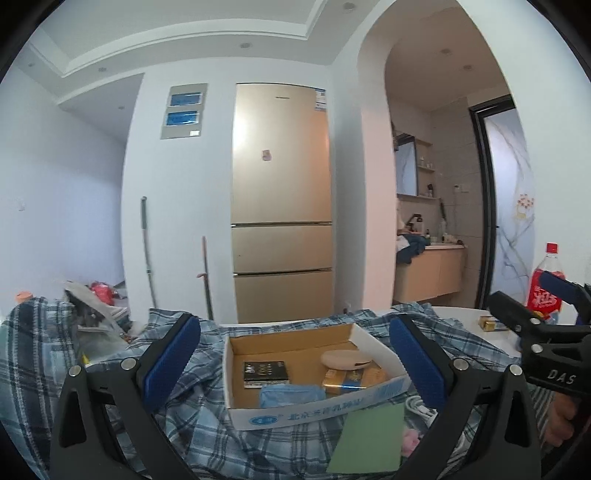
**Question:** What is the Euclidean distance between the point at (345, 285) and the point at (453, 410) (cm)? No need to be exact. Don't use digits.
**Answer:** one hundred sixty-three centimetres

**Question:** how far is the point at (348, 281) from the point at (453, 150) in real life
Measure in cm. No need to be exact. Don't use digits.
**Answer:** one hundred seventy-three centimetres

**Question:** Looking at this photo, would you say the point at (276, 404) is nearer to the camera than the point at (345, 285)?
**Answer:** yes

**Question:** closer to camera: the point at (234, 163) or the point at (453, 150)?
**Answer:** the point at (234, 163)

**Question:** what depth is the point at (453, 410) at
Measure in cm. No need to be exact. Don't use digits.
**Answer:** four centimetres

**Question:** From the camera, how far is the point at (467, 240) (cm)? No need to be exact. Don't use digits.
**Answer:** one hundred sixty-six centimetres

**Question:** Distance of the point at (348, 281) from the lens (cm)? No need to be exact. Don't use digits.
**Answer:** one hundred sixty centimetres

